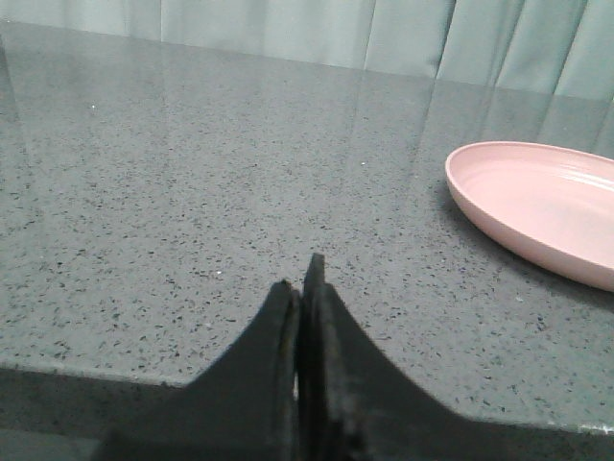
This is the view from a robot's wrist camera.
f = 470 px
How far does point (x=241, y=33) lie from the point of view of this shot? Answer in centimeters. around 72.8 cm
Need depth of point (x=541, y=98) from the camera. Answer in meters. around 0.709 m
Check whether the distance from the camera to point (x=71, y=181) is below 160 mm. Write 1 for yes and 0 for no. 0
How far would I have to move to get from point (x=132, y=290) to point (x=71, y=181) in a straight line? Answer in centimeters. around 12.4 cm
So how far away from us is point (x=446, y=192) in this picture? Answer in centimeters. around 36.2 cm
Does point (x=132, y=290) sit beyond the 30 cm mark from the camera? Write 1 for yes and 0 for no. 0
